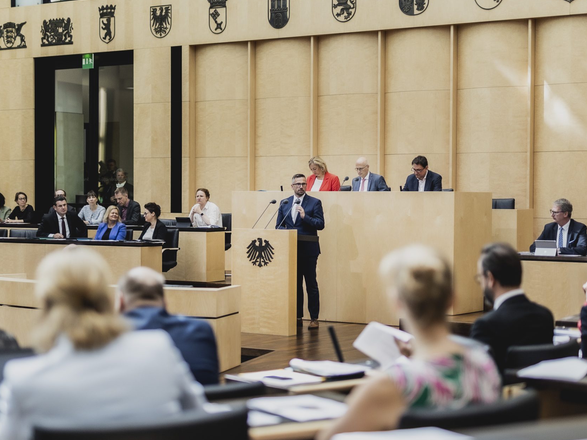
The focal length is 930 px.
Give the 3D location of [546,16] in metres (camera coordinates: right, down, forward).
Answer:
(3.25, -2.61, 11.93)

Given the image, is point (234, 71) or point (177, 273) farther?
point (234, 71)

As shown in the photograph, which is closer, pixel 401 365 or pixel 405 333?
pixel 401 365

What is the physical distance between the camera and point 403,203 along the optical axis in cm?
913

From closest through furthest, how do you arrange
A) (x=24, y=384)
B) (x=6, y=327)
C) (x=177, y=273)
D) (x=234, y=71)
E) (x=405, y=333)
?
(x=24, y=384) → (x=405, y=333) → (x=6, y=327) → (x=177, y=273) → (x=234, y=71)

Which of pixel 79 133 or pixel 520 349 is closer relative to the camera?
pixel 520 349

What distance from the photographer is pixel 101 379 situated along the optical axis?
7.34 feet

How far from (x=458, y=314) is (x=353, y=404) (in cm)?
721

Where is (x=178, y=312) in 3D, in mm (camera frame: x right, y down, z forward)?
(-920, 743, 7382)

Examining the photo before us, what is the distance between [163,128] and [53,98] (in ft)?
8.22

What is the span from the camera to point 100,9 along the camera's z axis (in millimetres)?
15231

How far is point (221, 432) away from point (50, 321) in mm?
604

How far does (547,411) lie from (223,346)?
3890 mm

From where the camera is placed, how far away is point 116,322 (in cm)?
230

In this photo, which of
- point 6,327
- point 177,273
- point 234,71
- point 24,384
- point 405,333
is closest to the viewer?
point 24,384

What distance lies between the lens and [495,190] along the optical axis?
40.9 feet

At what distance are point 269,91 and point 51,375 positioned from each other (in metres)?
12.0

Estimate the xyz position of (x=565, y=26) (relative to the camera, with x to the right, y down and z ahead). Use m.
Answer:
(3.49, -2.49, 11.95)

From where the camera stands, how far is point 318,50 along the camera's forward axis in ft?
44.8

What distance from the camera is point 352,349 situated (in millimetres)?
7923

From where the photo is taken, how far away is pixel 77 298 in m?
2.33

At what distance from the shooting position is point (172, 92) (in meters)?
14.7

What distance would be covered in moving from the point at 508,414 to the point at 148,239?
9096mm
